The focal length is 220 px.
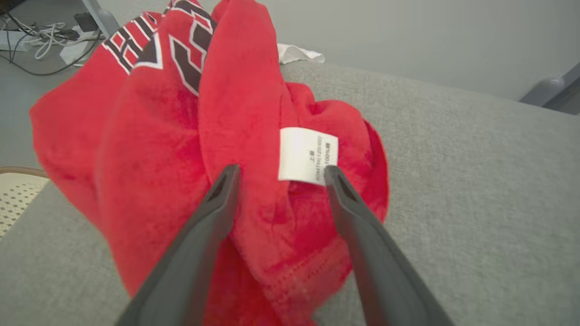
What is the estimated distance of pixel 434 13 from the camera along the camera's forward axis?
0.34m

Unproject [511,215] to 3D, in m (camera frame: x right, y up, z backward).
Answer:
(0.122, -0.032, -0.116)

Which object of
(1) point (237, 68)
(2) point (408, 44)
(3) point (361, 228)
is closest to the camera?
(3) point (361, 228)

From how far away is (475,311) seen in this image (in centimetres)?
9.3

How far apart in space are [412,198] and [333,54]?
1.343ft

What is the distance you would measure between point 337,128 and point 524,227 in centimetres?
11.3

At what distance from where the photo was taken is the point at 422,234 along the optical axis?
0.11m

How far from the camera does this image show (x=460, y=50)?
375 mm

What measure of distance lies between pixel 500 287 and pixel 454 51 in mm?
424

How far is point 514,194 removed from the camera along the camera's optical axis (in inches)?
4.81

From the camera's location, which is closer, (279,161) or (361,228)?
(361,228)

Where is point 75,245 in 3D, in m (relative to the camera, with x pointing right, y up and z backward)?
(-0.126, -0.052, -0.125)

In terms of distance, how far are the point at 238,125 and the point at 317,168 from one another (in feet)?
0.16

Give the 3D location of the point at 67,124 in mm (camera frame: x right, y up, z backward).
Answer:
(-152, 22, -145)

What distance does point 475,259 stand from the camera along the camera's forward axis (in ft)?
0.34

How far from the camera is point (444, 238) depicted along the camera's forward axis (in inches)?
4.38

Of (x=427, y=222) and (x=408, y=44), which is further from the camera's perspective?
(x=408, y=44)

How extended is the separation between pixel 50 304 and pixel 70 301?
0.042 ft

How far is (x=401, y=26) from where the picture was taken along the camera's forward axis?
37.7 cm

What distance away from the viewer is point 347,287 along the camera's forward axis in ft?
0.33

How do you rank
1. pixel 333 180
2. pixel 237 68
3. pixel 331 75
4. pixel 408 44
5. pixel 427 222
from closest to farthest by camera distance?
pixel 333 180 < pixel 427 222 < pixel 237 68 < pixel 331 75 < pixel 408 44

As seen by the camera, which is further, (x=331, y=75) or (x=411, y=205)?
(x=331, y=75)

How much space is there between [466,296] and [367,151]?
0.08m
